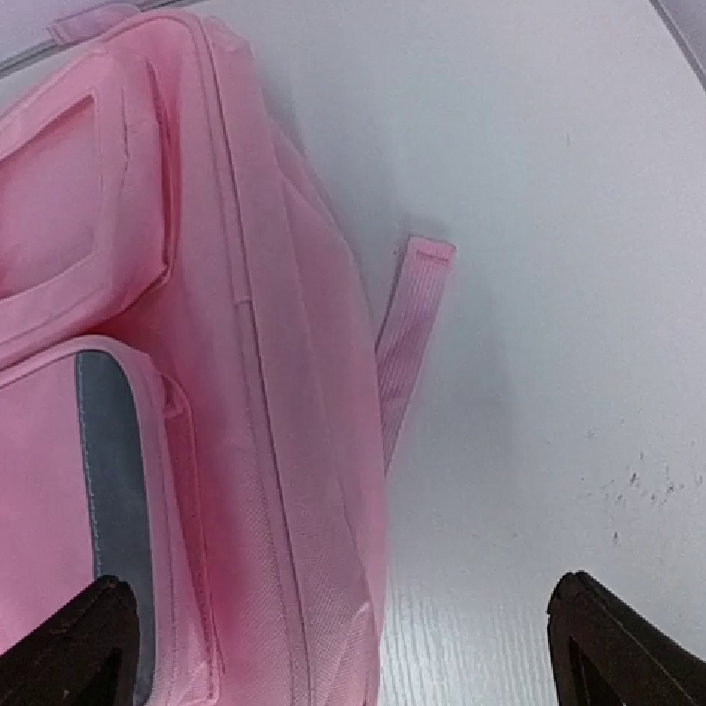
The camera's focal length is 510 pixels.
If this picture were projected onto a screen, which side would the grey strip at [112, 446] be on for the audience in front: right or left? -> Left.
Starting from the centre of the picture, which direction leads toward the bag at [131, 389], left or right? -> Left.
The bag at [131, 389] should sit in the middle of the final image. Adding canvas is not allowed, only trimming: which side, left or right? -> Right.
